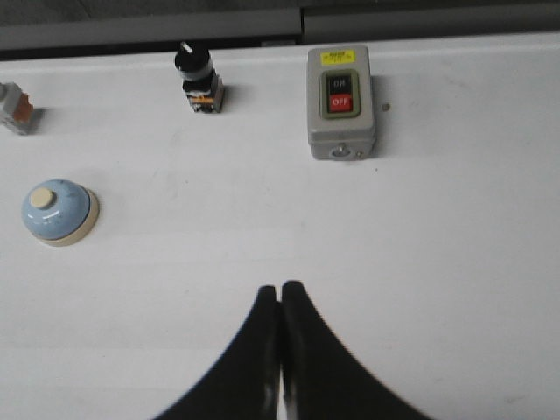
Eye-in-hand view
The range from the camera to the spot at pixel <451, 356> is 0.323 m.
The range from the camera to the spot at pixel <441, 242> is 0.362 m.
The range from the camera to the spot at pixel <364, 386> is 0.068 m.
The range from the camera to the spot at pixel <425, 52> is 0.453 m.
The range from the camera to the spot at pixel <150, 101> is 0.467 m.
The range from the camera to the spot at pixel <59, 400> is 0.343 m.
